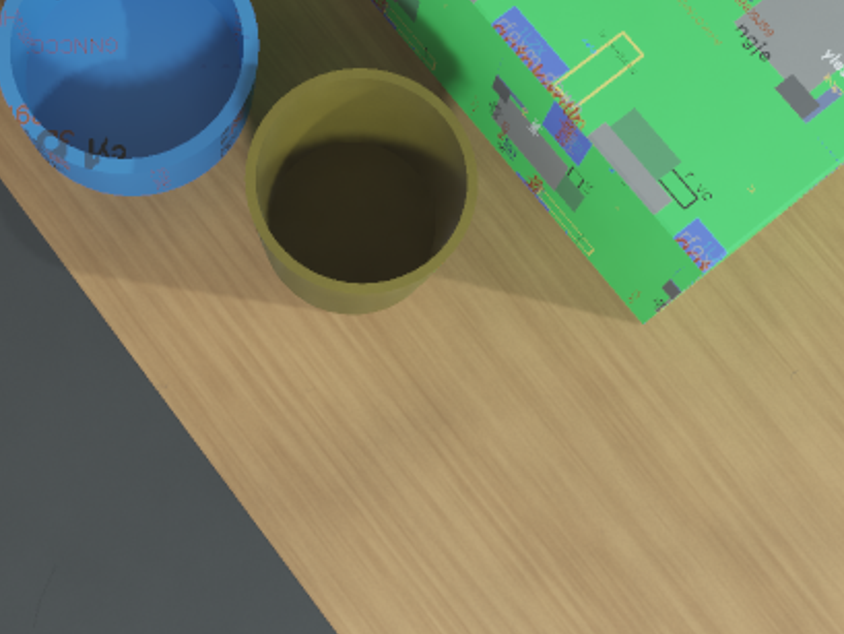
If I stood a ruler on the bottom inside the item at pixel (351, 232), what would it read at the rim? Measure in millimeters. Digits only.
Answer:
46
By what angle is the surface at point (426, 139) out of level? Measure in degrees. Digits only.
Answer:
85
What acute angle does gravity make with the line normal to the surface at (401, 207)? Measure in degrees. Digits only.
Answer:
0
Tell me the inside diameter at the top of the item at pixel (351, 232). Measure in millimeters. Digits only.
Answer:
52
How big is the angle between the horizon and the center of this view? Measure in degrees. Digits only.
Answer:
79
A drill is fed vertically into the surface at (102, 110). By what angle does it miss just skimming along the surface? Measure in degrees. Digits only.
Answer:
90
